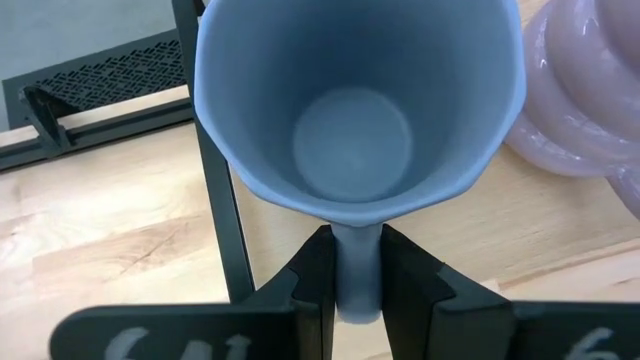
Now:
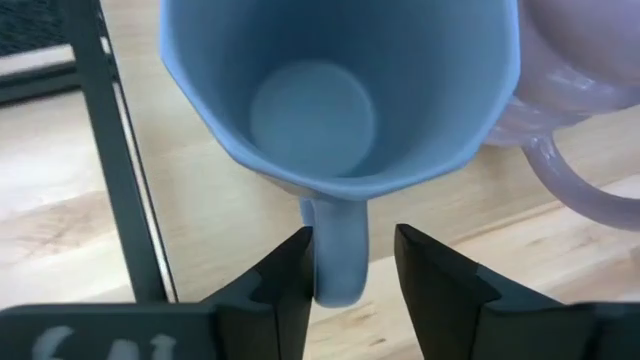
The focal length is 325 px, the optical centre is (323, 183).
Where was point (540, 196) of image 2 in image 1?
[630, 230]
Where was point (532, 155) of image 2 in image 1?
[620, 187]
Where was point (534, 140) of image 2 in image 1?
[621, 171]
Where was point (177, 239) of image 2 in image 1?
[261, 261]
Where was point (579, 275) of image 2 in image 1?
out of view
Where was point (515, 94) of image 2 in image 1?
[601, 123]
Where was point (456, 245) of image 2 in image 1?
[530, 280]
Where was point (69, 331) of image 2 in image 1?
on the gripper
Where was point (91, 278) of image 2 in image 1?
[172, 296]
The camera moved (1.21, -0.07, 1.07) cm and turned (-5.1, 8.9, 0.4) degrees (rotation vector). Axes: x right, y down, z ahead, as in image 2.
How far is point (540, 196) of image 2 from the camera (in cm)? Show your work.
Same point in image 1: (630, 230)
Lens distortion: small
With the camera's turn undone = (630, 230) rotated by (5.1, -8.9, -0.4) degrees = (544, 195)
Disparity in x = 544 - 540 = 4 px, too small to triangulate
Depth ≈ 35.1 cm
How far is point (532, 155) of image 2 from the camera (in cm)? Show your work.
Same point in image 1: (620, 187)
Lens distortion: small
With the camera's turn undone = (620, 187) rotated by (5.1, -8.9, -0.4) degrees = (539, 157)
Disparity in x = 539 - 532 = 7 px, too small to triangulate
Depth ≈ 16.1 cm
